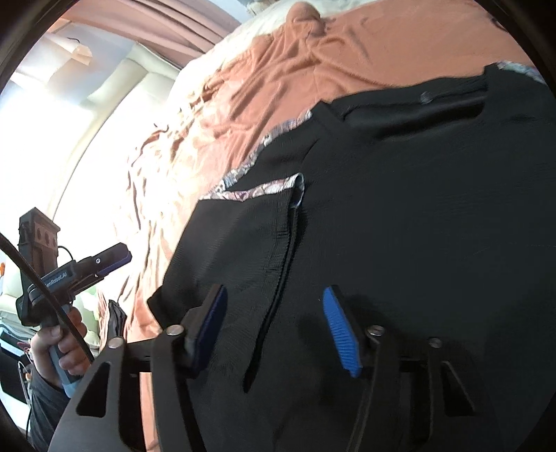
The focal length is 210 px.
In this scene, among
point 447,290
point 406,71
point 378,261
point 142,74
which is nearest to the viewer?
point 447,290

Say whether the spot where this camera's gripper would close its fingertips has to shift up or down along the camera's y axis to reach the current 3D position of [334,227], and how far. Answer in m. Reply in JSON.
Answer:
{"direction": "up", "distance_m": 0.040}

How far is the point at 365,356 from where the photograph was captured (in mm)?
64

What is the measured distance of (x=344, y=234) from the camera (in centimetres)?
15.2

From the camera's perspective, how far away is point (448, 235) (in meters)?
0.100

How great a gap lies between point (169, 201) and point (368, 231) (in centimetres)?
40.5

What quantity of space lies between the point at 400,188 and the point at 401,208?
0.052 ft

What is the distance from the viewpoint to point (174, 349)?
6.4cm

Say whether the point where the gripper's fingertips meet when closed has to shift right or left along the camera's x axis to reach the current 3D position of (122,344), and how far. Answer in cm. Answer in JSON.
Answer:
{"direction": "left", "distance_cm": 6.0}

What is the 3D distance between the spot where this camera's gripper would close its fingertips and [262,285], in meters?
0.048

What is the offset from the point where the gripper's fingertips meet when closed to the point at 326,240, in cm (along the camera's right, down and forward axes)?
(3.7, -3.0, 3.1)

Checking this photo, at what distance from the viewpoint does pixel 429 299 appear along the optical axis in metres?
0.096

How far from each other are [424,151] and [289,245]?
129 mm

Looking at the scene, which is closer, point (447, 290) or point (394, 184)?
point (447, 290)

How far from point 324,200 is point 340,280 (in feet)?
0.222

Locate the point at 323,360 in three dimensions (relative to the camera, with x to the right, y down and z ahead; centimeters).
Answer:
(3.0, 8.2, 11.9)

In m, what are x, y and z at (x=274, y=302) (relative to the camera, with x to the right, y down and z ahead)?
(-0.001, 0.054, 0.163)

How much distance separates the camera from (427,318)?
0.302 ft

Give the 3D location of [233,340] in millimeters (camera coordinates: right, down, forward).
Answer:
(-35, 90, 162)

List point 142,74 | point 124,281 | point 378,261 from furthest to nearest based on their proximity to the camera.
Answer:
point 142,74
point 124,281
point 378,261

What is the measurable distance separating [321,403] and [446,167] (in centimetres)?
17.5

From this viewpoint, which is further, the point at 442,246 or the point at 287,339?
the point at 287,339

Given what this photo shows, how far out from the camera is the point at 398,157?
0.138m

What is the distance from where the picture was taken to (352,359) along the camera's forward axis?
0.069 metres

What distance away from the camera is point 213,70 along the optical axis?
0.553 m

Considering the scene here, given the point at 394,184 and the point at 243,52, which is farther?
the point at 243,52

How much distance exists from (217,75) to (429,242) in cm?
68.7
